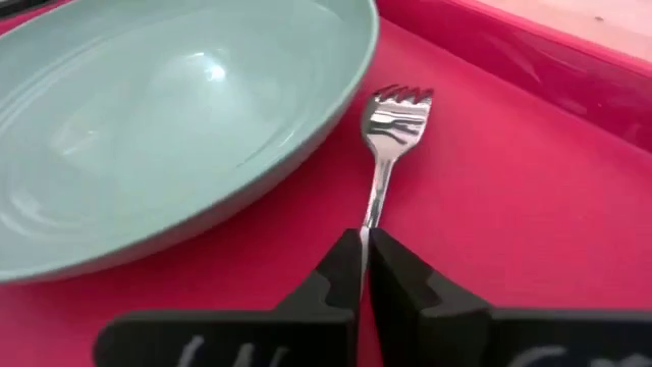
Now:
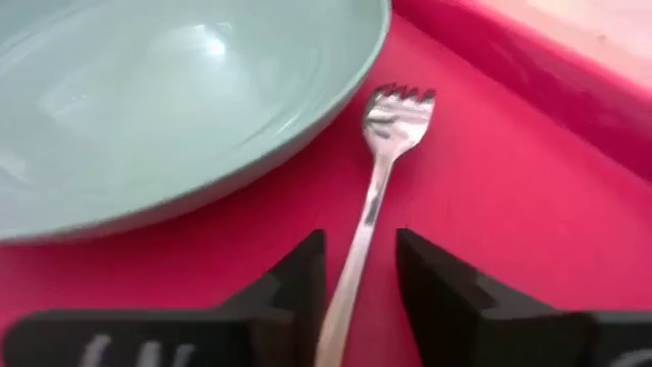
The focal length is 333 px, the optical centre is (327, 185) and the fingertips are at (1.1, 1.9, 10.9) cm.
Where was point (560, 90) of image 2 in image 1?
[564, 76]
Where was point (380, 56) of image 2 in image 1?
[373, 61]
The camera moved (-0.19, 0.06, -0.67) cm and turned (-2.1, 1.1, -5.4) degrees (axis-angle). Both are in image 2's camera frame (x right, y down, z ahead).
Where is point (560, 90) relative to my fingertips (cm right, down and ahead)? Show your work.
Same point in image 1: (564, 76)
Lens distortion: small
Without the rotation = (564, 76) rotated by (2.1, -1.1, 5.4) degrees = (567, 87)
Disparity in x = 567 - 560 = 7 px, too small to triangulate
Depth by eye ≈ 14.5 cm
Right of the camera ≈ 10.3 cm
Down from the camera ≈ -4.2 cm
From the fingertips = (right, down, depth) - fingertips = (10.3, -4.2, 14.5) - (1.1, 1.9, 10.9) = (9.2, -6.1, 3.6) cm
Between the fingers? no
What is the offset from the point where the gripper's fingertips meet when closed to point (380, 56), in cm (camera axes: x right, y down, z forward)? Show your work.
Same point in image 1: (373, 61)
Lens distortion: small
Without the rotation = (373, 61) rotated by (2.1, -1.1, 5.4) degrees = (379, 52)
Disparity in y = 52 - 56 = -4 px, too small to triangulate
Depth by eye ≈ 18.1 cm
Right of the camera = (x - centre x) * depth / focal length = (380 - 327) * 18.1 / 333 = 2.9 cm
Down from the camera = (y - centre y) * depth / focal length = (56 - 185) * 18.1 / 333 = -7.0 cm
From the fingertips = (right, down, depth) - fingertips = (2.9, -7.0, 18.1) - (1.1, 1.9, 10.9) = (1.8, -8.9, 7.2) cm
Between the fingers? no
